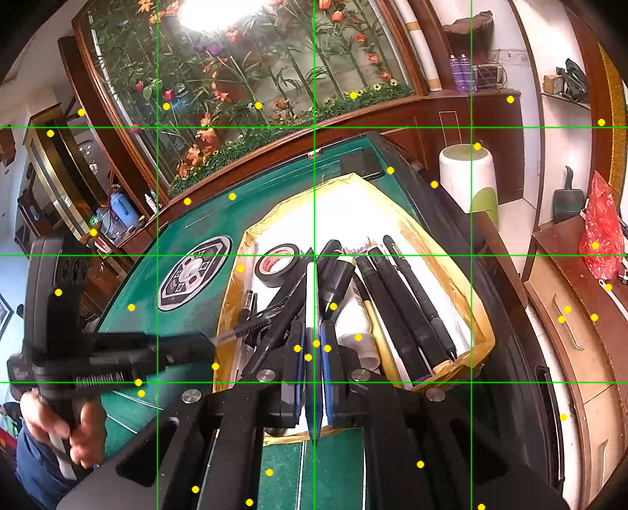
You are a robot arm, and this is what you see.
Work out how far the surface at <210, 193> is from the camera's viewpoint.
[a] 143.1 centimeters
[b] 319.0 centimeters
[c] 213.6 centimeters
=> [a]
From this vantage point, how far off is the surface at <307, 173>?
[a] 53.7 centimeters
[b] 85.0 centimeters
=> [a]
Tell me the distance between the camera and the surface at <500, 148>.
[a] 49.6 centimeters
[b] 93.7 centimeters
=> [b]
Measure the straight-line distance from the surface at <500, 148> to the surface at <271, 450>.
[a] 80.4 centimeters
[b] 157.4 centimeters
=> [b]
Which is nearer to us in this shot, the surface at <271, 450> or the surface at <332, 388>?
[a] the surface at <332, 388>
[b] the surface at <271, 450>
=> [a]
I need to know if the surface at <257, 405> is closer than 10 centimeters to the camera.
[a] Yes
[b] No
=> [a]
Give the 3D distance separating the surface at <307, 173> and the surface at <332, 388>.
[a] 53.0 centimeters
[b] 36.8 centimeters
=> [a]
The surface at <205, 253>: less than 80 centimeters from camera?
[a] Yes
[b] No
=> [a]
